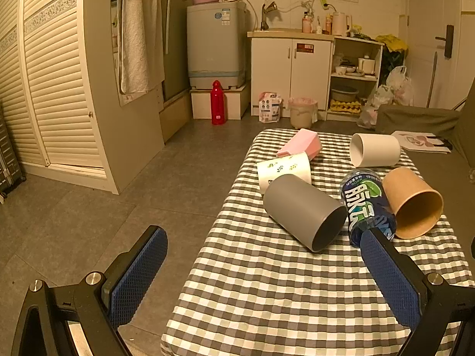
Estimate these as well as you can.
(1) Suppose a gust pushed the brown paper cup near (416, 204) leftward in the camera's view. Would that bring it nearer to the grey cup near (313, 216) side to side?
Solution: Yes.
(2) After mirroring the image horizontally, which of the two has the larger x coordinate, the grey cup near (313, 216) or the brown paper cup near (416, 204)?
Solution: The grey cup.
